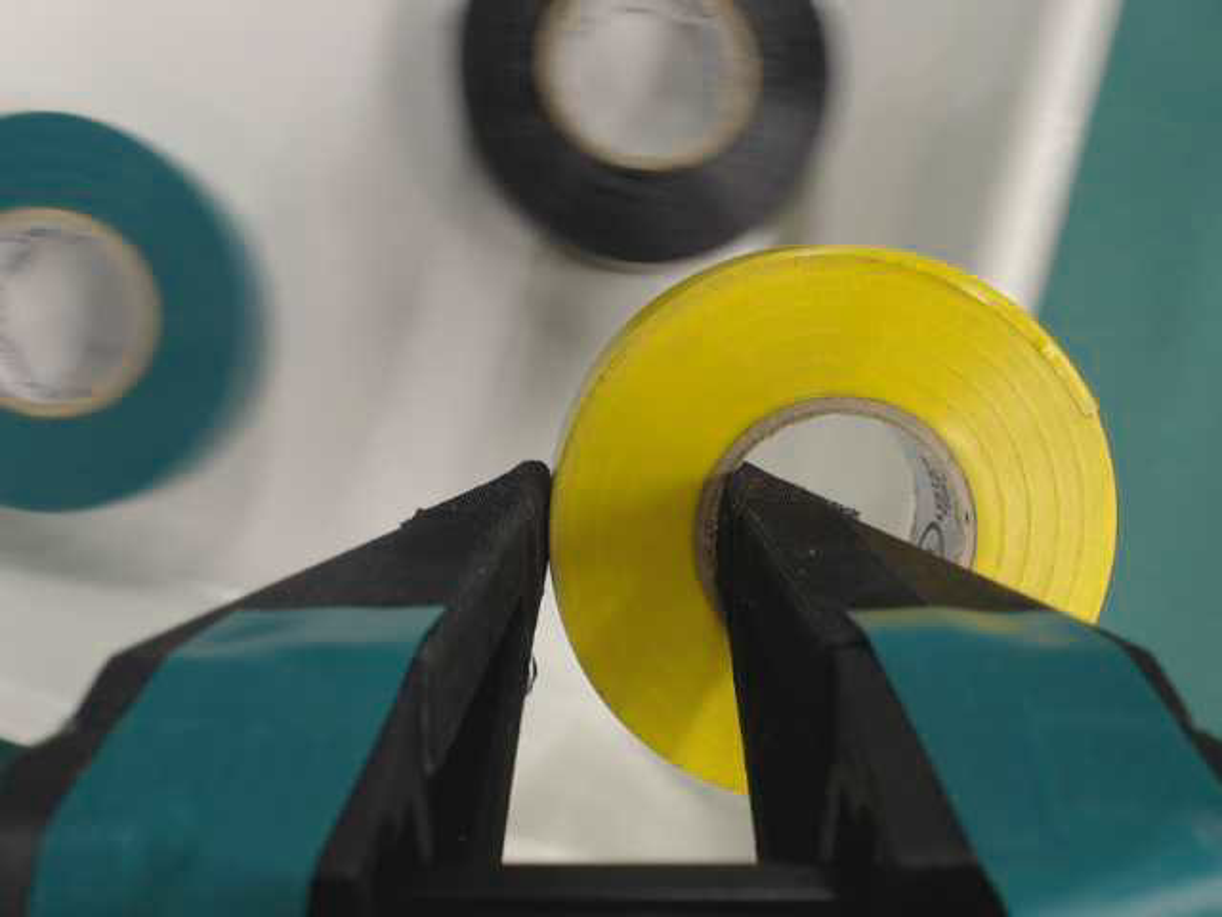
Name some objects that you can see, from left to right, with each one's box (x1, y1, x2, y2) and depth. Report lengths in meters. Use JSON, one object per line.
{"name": "teal tape roll", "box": [0, 113, 260, 510], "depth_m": 0.220}
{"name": "black tape roll", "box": [464, 0, 827, 262], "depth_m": 0.219}

